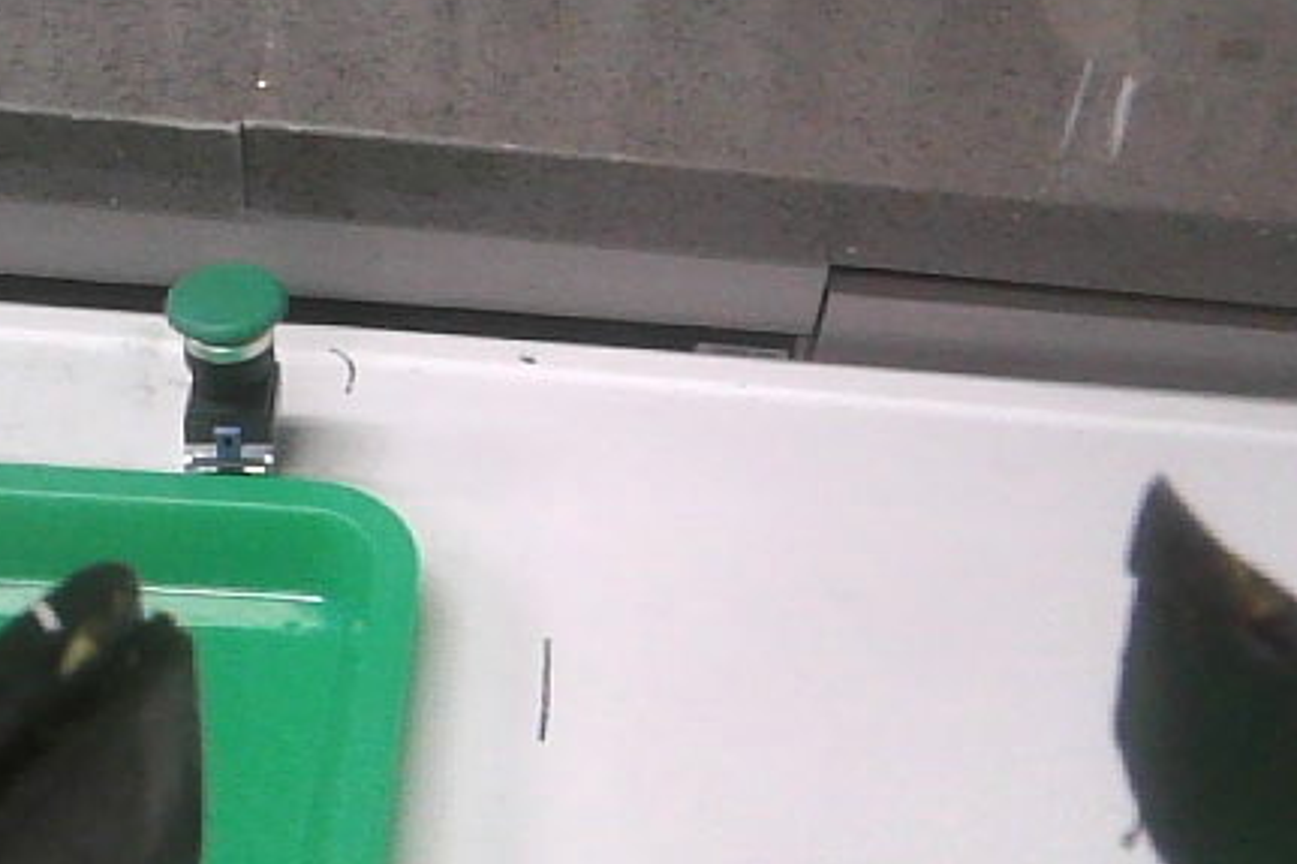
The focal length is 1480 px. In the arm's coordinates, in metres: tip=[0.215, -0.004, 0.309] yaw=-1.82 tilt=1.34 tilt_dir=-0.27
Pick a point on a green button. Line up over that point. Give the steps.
Green button: pixel (221, 305)
Spot straight below the gripper: below the picture
Gap right in the picture ≈ -0.122 m
Gap up in the picture ≈ 0.313 m
Picture right, in the arm's axes = (cos(yaw), sin(yaw)) = (cos(-1.82), sin(-1.82)) = (-0.247, -0.969)
Picture up, in the arm's axes = (-sin(yaw), cos(yaw)) = (0.969, -0.247)
Move = gap right * picture right + gap up * picture up = -0.122 * (-0.247, -0.969) + 0.313 * (0.969, -0.247) = (0.333, 0.041) m
Goal = tip + move = (0.215, -0.004) + (0.333, 0.041) = (0.548, 0.037) m
Length of the move = sqrt(0.333^2 + 0.041^2) = 0.336 m
Lined up already (within 0.02 m)? 0.336 >= 0.02, so no
